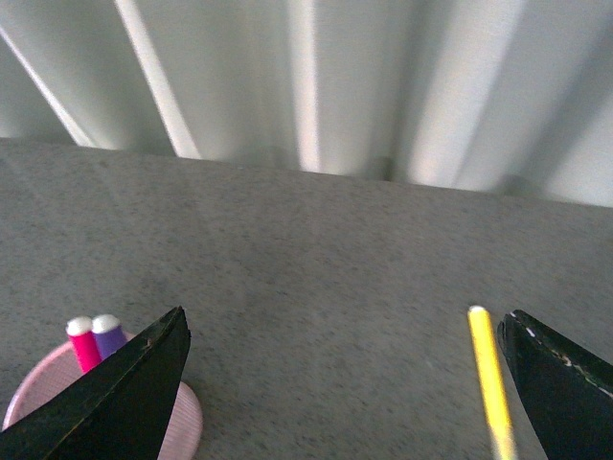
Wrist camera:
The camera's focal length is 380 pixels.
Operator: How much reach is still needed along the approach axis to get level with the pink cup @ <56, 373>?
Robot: 0.094 meters
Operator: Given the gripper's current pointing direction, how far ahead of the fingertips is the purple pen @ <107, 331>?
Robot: 0.099 meters
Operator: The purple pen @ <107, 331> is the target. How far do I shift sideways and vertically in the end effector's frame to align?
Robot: 0.133 meters to the left, 0.102 meters down
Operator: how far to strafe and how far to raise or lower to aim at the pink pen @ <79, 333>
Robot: 0.146 meters to the left, 0.097 meters down
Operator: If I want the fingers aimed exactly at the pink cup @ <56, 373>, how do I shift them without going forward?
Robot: 0.174 meters to the left, 0.135 meters down
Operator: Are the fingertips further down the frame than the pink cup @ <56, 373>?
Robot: no
